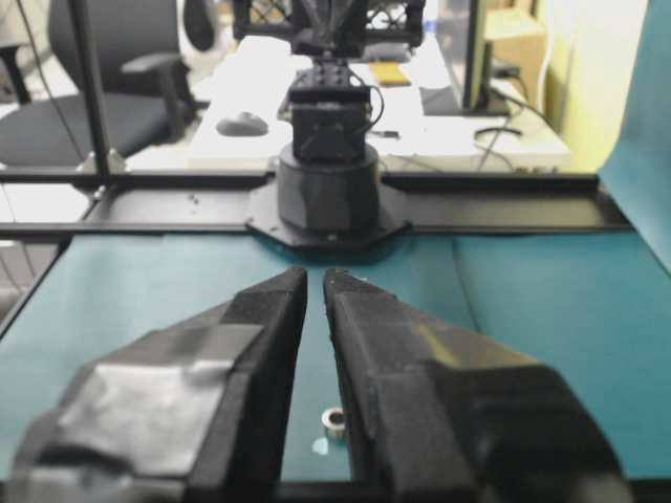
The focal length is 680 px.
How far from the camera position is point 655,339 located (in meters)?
0.554

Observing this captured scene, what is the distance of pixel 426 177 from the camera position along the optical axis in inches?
31.79

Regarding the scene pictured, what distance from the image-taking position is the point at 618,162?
756 millimetres

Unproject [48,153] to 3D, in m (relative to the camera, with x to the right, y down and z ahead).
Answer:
(-0.686, -0.262, 1.655)

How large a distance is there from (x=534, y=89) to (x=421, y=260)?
168.7 centimetres

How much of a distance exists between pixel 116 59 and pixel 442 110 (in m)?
1.092

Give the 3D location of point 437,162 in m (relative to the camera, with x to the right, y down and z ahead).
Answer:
(0.160, -0.148, 1.026)

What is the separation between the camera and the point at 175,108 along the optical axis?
5.872 feet

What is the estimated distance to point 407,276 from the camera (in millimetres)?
632

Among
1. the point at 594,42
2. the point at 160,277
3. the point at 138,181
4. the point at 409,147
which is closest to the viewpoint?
the point at 160,277

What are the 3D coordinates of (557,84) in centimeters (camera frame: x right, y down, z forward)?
(70.0, -54.9, 211.0)

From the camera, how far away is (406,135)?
1095 mm

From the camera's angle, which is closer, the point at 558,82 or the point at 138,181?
the point at 138,181

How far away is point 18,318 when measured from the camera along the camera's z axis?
1.923 ft

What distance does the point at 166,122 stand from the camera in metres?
1.816

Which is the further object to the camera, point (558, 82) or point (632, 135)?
point (558, 82)

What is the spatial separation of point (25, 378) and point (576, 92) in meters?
1.845

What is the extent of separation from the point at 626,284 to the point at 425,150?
1.558 ft

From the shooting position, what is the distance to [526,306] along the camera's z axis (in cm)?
59.3

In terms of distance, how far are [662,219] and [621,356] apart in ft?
0.620

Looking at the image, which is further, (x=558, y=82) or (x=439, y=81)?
(x=558, y=82)

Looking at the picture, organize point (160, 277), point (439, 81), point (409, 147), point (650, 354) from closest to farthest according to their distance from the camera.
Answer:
point (650, 354) → point (160, 277) → point (409, 147) → point (439, 81)

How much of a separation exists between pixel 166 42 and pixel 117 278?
136.8cm
